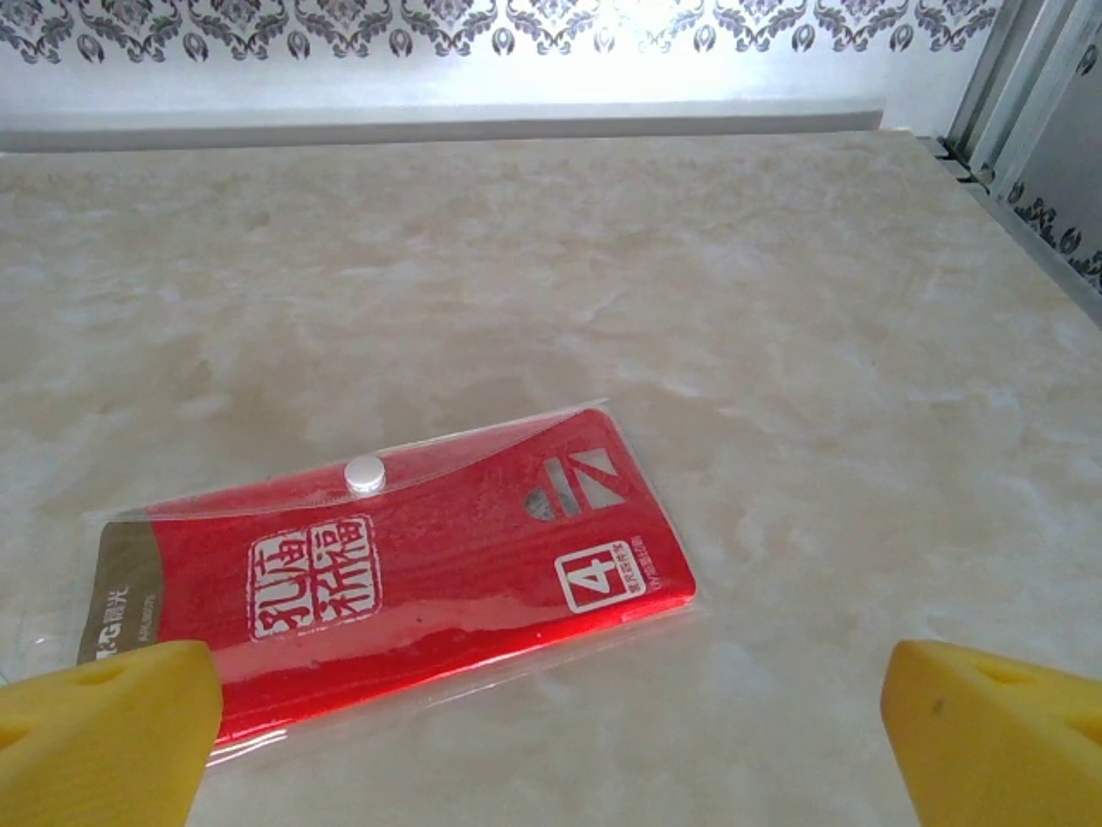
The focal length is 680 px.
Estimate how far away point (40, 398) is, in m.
0.250
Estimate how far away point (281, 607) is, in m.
0.183
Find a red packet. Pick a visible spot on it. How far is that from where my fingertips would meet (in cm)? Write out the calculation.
Where the fingertips would meet: pixel (555, 677), depth ≈ 9.3 cm
Red packet: pixel (513, 538), depth ≈ 19.8 cm
Forward = object depth − fingertip depth = 19.8 − 9.3 = 10.5 cm
Right of the fingertips ≈ -1.2 cm
Down from the fingertips ≈ -0.1 cm
Straight-line distance = √(forward² + right² + down²) = √(10.5² + (-1.2)² + (-0.1)²) = 10.6 cm
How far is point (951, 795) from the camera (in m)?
0.080
